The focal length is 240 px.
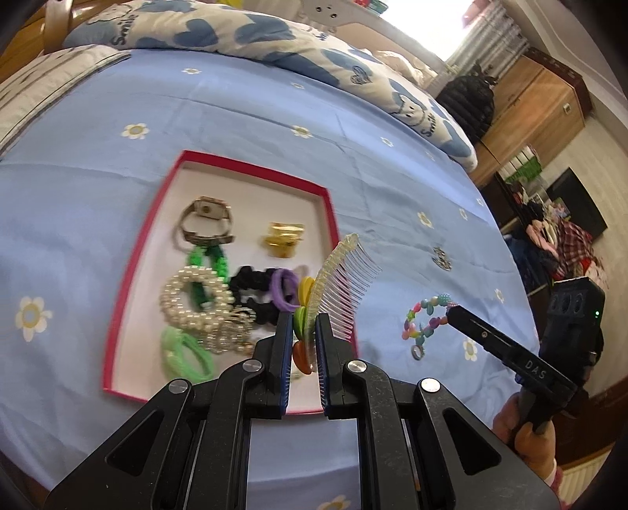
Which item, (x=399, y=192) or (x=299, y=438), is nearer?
(x=299, y=438)

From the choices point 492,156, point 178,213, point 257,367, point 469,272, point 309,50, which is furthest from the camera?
point 492,156

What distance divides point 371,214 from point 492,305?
0.400m

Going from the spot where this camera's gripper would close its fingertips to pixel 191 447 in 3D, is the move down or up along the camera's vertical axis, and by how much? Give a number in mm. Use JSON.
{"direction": "down", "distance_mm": 24}

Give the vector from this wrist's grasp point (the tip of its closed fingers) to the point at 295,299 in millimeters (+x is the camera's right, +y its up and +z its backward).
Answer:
(-7, -2, -87)

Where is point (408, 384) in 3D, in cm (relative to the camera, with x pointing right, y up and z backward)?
(3.7, -4.4, -7.0)

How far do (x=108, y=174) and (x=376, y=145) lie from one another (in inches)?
23.96

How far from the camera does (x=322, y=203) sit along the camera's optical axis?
1.120 ft

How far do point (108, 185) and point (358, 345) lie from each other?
35.0 centimetres

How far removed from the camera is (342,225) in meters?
0.351

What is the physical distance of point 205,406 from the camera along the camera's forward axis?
6.3cm

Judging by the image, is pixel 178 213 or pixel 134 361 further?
pixel 178 213

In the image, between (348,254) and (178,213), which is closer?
(348,254)

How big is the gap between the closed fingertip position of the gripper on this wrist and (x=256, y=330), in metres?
0.093

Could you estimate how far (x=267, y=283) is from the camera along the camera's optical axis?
0.222m

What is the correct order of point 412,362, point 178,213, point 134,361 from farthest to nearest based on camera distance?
point 412,362, point 178,213, point 134,361

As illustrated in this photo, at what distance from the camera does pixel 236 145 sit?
1.135 feet

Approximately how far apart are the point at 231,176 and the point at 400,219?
317 mm

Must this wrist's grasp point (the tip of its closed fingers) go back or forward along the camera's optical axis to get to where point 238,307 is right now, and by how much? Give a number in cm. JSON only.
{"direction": "forward", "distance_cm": 6.3}

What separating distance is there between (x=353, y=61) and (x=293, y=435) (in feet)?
3.481

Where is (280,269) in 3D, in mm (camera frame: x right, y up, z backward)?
(-21, -11, -226)

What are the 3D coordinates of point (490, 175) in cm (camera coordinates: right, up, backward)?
(173.1, 76.5, -164.6)

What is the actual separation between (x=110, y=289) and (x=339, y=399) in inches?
8.21

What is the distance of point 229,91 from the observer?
0.430 metres

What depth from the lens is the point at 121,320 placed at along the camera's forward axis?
14.9 centimetres

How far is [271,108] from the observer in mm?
457

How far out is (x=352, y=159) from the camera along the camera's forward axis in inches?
18.70
